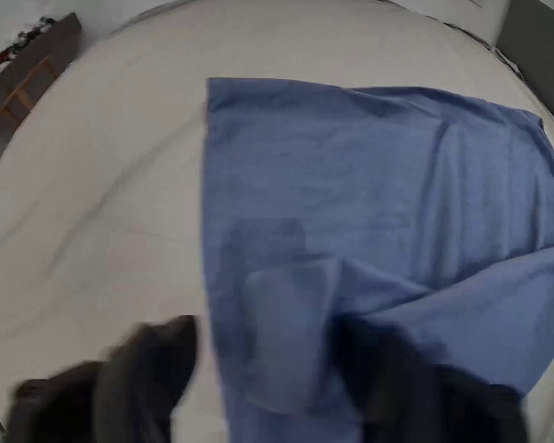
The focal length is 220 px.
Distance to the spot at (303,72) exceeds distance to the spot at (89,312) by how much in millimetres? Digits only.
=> 94
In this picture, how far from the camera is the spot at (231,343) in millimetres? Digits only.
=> 113
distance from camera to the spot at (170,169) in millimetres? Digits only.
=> 159
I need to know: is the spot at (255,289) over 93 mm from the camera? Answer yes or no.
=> Yes.
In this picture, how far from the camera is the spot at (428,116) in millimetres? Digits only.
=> 182
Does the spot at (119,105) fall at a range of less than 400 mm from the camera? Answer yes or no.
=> Yes.
